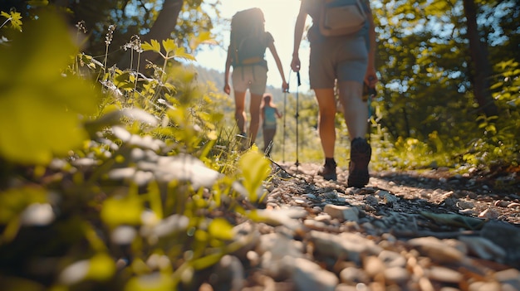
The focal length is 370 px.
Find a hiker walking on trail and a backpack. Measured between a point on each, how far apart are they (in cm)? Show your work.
Hiker walking on trail: pixel (250, 67), depth ≈ 386.3 cm
Backpack: pixel (247, 37), depth ≈ 387.6 cm
Gap across the image ≈ 31.5 cm
Depth gap = 387.6 - 386.3 = 1.3 cm
Straight-line distance = sqrt(gap across the image^2 + depth gap^2) = sqrt(31.5^2 + 1.3^2) = 31.5 cm
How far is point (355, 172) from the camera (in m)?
2.553
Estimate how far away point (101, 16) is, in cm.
547.6
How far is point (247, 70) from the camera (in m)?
3.871
